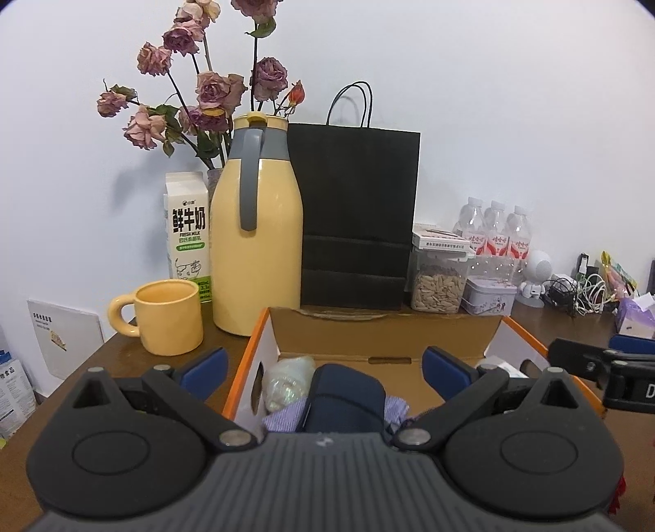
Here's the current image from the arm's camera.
Which has the lower depth value, the spot at pixel (191, 221) or the spot at pixel (327, 282)?
a) the spot at pixel (191, 221)
b) the spot at pixel (327, 282)
Answer:
a)
So which is further, the spot at pixel (83, 143) or the spot at pixel (75, 262)?
a) the spot at pixel (75, 262)
b) the spot at pixel (83, 143)
Answer:
a)
What's the 3D distance the spot at pixel (308, 201) to the spot at pixel (295, 315)?
a) 36.2 cm
b) 23.9 cm
c) 54.8 cm
d) 15.8 cm
Answer:
b)
does the spot at pixel (219, 271) sit closer to the lens than the spot at pixel (308, 201) does
a) No
b) Yes
Answer:
b)
distance camera the spot at pixel (295, 315)
a) 36.6 cm
b) 71.1 cm
Answer:
a)
What's the straight distance from the spot at pixel (75, 262) over to the spot at pixel (83, 143)?
a) 21.0 cm
b) 34.5 cm
Answer:
b)
